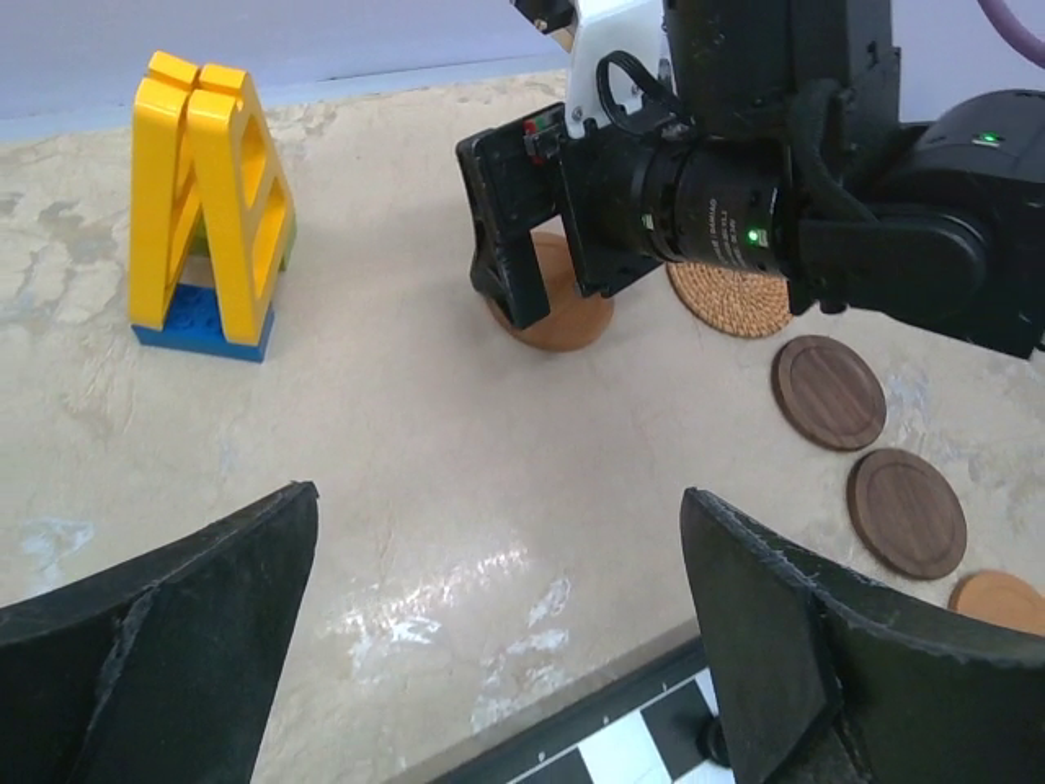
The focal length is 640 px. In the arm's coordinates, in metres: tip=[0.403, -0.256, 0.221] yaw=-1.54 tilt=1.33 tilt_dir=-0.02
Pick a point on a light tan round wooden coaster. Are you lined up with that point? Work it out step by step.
Light tan round wooden coaster: at (578, 319)
Where the gripper would land, going straight down: (423, 623)
Gap right in the image: about 0.083 m
Gap up in the image: about 0.186 m
Image right, in the arm's axes = (cos(yaw), sin(yaw)) = (cos(-1.54), sin(-1.54)) = (0.031, -1.000)
Image up, in the arm's axes = (-sin(yaw), cos(yaw)) = (1.000, 0.031)
Move = gap right * image right + gap up * image up = 0.083 * (0.031, -1.000) + 0.186 * (1.000, 0.031) = (0.189, -0.077) m
Goal = tip + move = (0.403, -0.256) + (0.189, -0.077) = (0.592, -0.333) m
Length of the move = sqrt(0.189^2 + (-0.077)^2) = 0.204 m
Lined up (within 0.02 m)? 0.204 >= 0.02, so no
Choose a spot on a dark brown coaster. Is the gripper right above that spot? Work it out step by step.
Dark brown coaster: at (908, 518)
Where the gripper would land, going straight down: (423, 623)
Gap right in the image: about 0.314 m
Gap up in the image: about 0.075 m
Image right, in the arm's axes = (cos(yaw), sin(yaw)) = (cos(-1.54), sin(-1.54)) = (0.031, -1.000)
Image up, in the arm's axes = (-sin(yaw), cos(yaw)) = (1.000, 0.031)
Move = gap right * image right + gap up * image up = 0.314 * (0.031, -1.000) + 0.075 * (1.000, 0.031) = (0.085, -0.312) m
Goal = tip + move = (0.403, -0.256) + (0.085, -0.312) = (0.488, -0.568) m
Length of the move = sqrt(0.085^2 + (-0.312)^2) = 0.323 m
Lined up (within 0.02 m)? 0.323 >= 0.02, so no
